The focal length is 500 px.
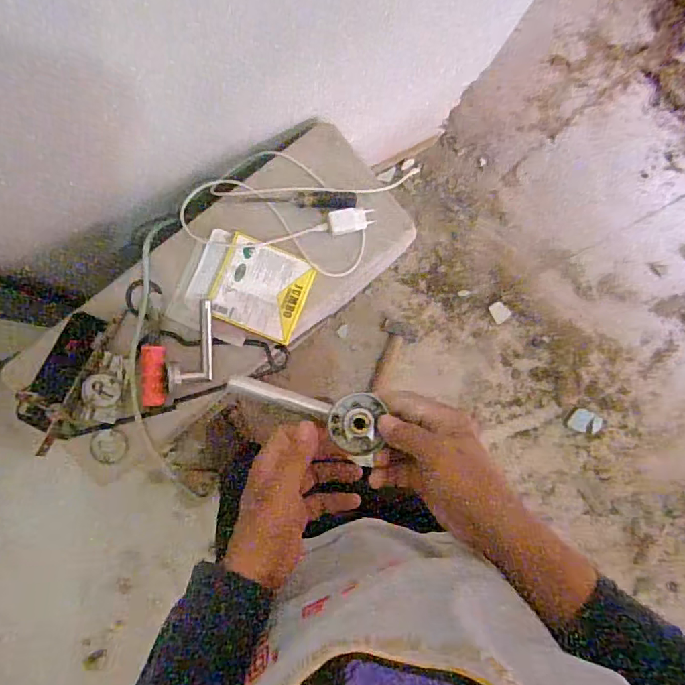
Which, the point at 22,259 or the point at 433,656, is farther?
the point at 22,259

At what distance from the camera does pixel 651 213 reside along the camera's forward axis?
1.385 metres

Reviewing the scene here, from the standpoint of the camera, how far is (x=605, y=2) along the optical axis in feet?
4.858

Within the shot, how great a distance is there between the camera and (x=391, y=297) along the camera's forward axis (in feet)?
4.218

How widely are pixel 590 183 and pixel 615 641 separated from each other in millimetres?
1356

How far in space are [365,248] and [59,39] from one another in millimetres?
488

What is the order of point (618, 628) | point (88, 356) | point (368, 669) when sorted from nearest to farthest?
point (368, 669), point (618, 628), point (88, 356)

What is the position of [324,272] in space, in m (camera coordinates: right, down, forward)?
(-0.028, -0.108, 0.768)

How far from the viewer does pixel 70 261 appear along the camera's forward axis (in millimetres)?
750

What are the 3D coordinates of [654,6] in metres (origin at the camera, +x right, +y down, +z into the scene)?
(0.891, -0.960, 1.420)

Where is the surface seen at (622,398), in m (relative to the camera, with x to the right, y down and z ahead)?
(0.742, 0.148, 1.319)

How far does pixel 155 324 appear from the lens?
2.411 feet

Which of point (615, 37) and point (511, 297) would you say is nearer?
point (511, 297)

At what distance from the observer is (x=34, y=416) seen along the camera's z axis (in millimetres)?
673

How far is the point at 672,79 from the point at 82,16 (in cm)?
150.4

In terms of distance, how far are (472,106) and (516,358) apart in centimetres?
68.9

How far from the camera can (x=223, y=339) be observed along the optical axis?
0.746 m

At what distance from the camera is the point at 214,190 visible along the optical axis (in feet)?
2.560

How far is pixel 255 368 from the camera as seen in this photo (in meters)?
0.764

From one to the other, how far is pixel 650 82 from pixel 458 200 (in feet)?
2.181

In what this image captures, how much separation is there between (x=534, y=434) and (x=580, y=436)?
121mm

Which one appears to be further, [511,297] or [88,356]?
[511,297]

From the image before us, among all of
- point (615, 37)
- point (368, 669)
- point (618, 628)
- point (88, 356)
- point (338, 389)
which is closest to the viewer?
point (368, 669)
